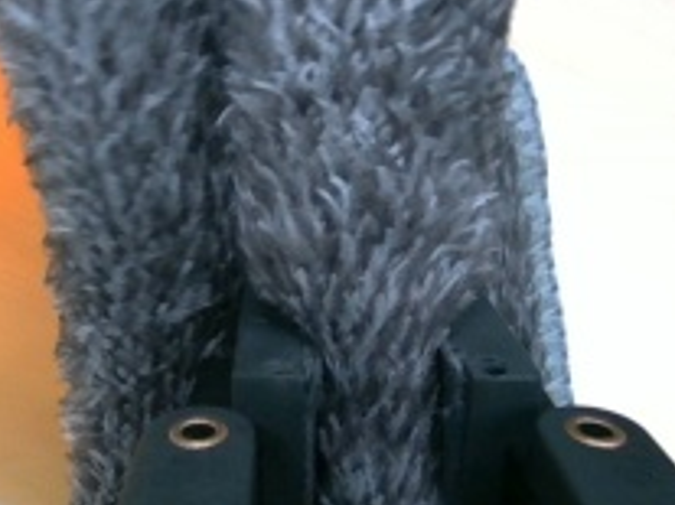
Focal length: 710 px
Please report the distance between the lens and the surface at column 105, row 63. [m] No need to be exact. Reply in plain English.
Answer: The surface at column 105, row 63 sits 0.08 meters from the camera.
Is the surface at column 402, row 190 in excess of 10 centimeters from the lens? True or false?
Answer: False.
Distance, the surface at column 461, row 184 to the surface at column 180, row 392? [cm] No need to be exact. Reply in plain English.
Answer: The estimated distance from the surface at column 180, row 392 to the surface at column 461, row 184 is 4 centimeters.
